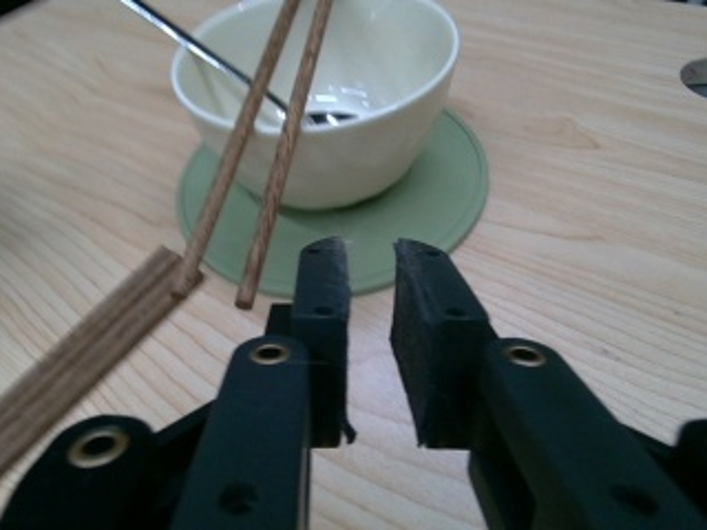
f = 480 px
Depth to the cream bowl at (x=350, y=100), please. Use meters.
0.258 meters
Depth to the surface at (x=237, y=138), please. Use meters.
0.164 meters
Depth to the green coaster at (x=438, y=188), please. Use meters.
0.233 meters
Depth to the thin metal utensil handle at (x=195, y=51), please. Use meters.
0.212 meters
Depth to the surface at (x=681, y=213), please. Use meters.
0.219 meters
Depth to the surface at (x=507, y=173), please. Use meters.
0.244 meters
